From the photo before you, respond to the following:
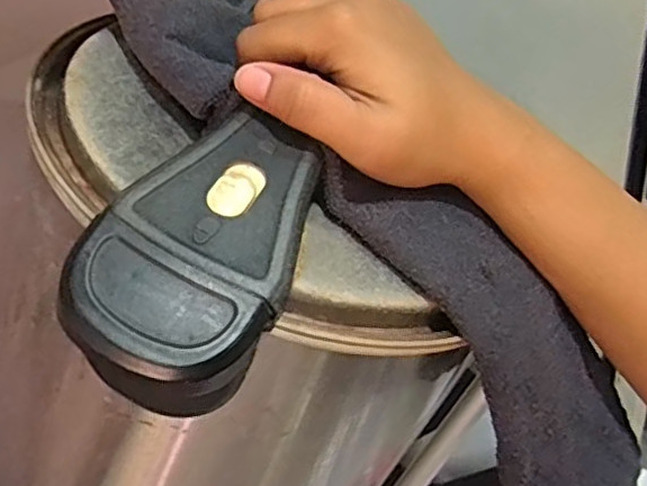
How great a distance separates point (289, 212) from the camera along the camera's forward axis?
242 mm

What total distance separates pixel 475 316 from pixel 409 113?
3.29 inches

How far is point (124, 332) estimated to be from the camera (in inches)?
8.48

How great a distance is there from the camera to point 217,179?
243mm

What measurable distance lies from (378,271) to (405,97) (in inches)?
2.73

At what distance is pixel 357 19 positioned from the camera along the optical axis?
26.4 centimetres

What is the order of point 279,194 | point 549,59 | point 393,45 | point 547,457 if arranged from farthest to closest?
point 549,59 > point 547,457 > point 393,45 > point 279,194

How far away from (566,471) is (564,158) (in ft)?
0.454

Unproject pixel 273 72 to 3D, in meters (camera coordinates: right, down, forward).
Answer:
(-0.019, -0.065, 0.250)

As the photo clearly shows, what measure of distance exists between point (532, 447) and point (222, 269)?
16.1 centimetres

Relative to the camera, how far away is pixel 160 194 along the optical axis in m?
0.235

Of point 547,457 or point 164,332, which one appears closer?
point 164,332

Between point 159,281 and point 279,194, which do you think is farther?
point 279,194

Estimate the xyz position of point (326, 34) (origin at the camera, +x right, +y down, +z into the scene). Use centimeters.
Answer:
(0.1, -8.4, 26.2)

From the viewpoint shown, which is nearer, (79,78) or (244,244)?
(244,244)

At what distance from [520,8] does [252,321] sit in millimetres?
646

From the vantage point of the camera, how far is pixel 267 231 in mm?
237

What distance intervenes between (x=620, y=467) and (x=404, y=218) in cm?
16.3

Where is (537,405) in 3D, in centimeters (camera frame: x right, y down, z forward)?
(9.1, 6.8, 29.2)

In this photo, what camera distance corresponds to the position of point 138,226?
8.99 inches

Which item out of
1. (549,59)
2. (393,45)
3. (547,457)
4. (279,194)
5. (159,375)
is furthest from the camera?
(549,59)

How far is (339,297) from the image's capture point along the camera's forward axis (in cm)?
25.1

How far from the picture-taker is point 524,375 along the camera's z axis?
0.938 ft
